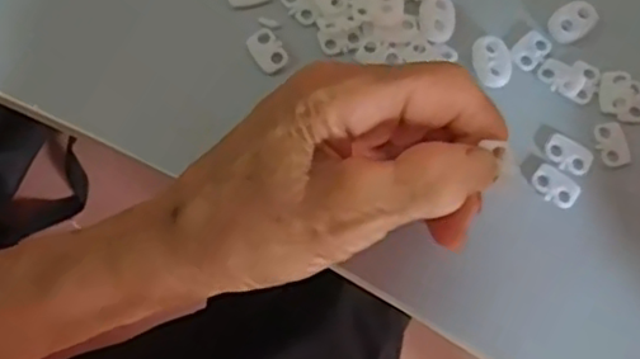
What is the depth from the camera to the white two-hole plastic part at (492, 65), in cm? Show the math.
Opposite edges: (492, 35), (492, 88)
Physical size across the view ≈ 2.2 cm
Apparent size = 88 - 35 = 53 px
Focal length ≈ 770 px
Depth = focal length * physical size / apparent size = 770 * 2.2 / 53 = 32.0 cm
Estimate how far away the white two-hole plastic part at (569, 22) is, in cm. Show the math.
Opposite edges: (551, 35), (594, 7)
Physical size across the view ≈ 2.2 cm
Apparent size = sqrt((594 - 551)^2 + (35 - 7)^2) = 51 px
Depth = focal length * physical size / apparent size = 770 * 2.2 / 51 = 33.2 cm
